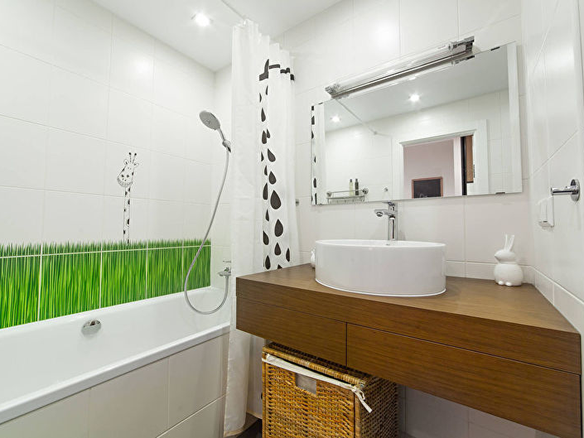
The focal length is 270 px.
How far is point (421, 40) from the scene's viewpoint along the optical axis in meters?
1.30

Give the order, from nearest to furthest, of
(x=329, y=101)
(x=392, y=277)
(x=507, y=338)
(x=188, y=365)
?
(x=507, y=338) < (x=392, y=277) < (x=188, y=365) < (x=329, y=101)

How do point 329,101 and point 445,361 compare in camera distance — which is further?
point 329,101

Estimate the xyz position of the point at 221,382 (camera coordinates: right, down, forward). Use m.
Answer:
(-0.39, 0.91, 1.51)

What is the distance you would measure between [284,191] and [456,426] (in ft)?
4.62

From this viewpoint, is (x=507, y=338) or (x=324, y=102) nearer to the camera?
(x=507, y=338)

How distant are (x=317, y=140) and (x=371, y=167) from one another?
41cm

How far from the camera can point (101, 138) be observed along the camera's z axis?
5.67ft

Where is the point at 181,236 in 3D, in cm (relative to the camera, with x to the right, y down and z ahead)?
(-87, 14, 216)

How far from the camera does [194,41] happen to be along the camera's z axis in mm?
2028

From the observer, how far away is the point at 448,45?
1.17 meters

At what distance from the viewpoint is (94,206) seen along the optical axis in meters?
1.69

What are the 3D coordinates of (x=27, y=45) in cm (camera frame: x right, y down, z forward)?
(-139, -92, 146)

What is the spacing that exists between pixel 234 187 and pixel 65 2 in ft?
4.79

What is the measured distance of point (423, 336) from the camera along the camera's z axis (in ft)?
2.38

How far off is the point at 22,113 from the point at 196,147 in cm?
104

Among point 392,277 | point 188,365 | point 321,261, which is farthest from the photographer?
point 188,365

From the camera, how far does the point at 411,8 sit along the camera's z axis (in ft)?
4.36

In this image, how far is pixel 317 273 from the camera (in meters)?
1.11

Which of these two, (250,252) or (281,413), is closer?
(281,413)

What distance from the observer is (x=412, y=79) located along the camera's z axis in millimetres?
1314

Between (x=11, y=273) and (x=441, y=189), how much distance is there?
2.16 m

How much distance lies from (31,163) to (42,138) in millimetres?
149
